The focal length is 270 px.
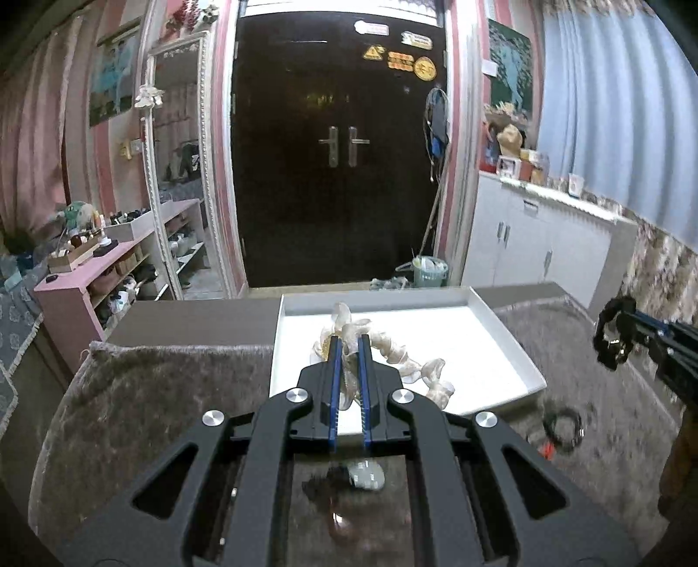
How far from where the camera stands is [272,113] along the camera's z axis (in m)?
1.43

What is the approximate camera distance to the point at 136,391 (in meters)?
0.25

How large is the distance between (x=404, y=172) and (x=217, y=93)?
1324 mm

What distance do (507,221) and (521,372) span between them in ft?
4.09

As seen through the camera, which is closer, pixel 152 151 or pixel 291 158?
pixel 152 151

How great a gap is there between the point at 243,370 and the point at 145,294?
1.46m

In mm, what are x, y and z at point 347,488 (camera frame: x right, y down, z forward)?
(-1, 197, 197)

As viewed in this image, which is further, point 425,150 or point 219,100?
point 425,150

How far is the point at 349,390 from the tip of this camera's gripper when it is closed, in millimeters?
22

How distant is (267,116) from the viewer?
143.3 cm

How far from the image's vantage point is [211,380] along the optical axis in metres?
0.30

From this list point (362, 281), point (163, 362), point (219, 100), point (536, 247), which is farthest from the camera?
point (362, 281)

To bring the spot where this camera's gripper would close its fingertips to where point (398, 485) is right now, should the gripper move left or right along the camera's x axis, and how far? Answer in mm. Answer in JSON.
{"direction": "right", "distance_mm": 48}

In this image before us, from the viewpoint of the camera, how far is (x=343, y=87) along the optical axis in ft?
4.62

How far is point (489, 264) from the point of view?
1.49m

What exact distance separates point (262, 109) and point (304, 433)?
1.82m

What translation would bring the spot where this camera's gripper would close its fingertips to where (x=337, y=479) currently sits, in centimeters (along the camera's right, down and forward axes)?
(-1.0, 14.7, 6.3)

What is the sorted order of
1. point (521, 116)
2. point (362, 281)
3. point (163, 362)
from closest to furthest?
1. point (163, 362)
2. point (521, 116)
3. point (362, 281)

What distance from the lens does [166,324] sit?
0.39 meters

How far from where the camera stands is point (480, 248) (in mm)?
1580

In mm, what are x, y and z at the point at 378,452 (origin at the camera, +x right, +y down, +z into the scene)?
(8, 49, 65)

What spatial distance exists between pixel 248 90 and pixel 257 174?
1.930 feet

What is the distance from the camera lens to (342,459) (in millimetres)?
226

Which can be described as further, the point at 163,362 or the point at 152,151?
the point at 152,151

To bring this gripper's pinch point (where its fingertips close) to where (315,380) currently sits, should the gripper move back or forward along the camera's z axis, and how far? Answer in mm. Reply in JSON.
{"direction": "back", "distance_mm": 41}

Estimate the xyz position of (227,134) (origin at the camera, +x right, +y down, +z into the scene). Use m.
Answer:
(-0.757, -0.898, 1.395)

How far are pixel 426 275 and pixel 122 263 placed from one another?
6.190 feet
